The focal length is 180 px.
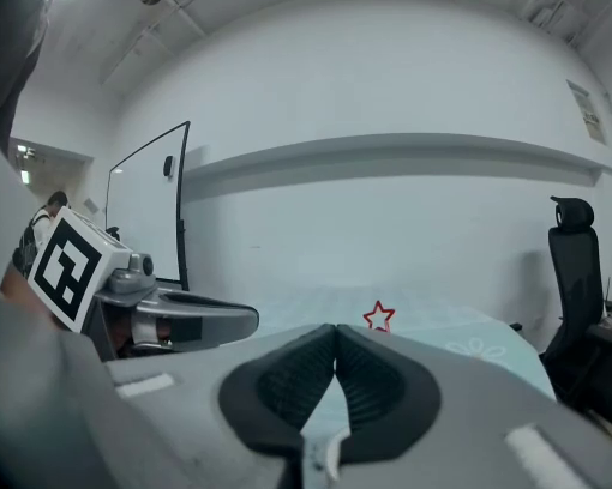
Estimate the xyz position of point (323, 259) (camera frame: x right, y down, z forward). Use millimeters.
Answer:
(90, 79, 948)

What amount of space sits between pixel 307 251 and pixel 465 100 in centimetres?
115.4

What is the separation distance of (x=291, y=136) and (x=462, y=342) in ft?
3.35

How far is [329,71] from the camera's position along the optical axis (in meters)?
0.72

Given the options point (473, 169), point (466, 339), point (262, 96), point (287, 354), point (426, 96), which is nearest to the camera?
point (287, 354)

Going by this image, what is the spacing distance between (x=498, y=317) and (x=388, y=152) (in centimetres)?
115.9

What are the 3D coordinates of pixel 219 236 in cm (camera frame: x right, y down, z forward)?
(-55.9, -4.6, 113.7)

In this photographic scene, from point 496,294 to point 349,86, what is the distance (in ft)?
4.54

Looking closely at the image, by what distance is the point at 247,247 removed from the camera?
1.08 metres

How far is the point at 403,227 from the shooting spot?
0.81 metres

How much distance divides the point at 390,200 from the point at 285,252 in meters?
0.62

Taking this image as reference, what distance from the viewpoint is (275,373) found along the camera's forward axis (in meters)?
0.07

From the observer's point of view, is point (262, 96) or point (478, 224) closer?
point (478, 224)

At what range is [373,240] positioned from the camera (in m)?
0.86

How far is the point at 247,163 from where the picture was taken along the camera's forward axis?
0.99 metres

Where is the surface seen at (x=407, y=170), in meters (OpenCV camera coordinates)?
(0.509, -0.379, 0.787)

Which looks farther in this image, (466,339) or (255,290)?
(255,290)

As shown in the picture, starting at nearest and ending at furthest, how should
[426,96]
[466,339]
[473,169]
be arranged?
1. [466,339]
2. [426,96]
3. [473,169]

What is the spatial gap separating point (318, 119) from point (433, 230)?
0.80m

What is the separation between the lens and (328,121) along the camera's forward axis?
74.2 cm

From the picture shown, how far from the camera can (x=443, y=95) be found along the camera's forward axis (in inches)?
22.06

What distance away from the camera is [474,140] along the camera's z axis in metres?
0.57

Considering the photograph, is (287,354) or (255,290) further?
(255,290)
